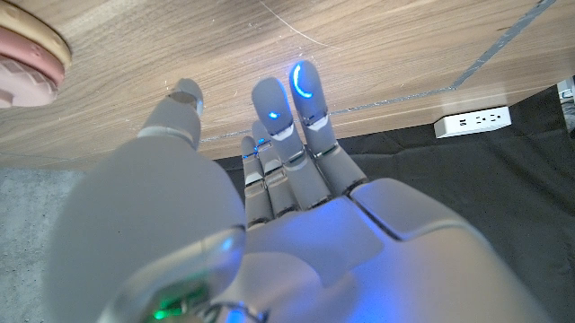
Need the farther of the spot at 441,159 and the spot at 91,97 from the camera.
=> the spot at 441,159
Taking depth into account, what's the distance between the spot at 508,96 and the spot at 243,86? I need it in centimeters.
=> approx. 56.9 centimetres
How big is the depth gap between the spot at 232,157 and the spot at 154,100? I need it in centimeters.
=> approx. 49.7 centimetres
